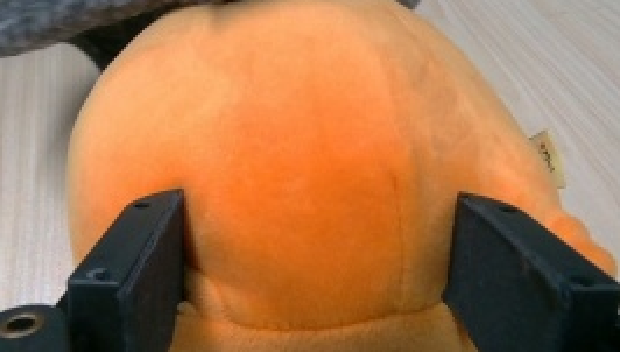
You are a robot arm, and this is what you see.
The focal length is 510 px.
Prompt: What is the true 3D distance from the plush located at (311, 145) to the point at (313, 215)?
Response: 0.012 m

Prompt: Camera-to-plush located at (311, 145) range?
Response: 0.091 m

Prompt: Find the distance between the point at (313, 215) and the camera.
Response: 0.090 m

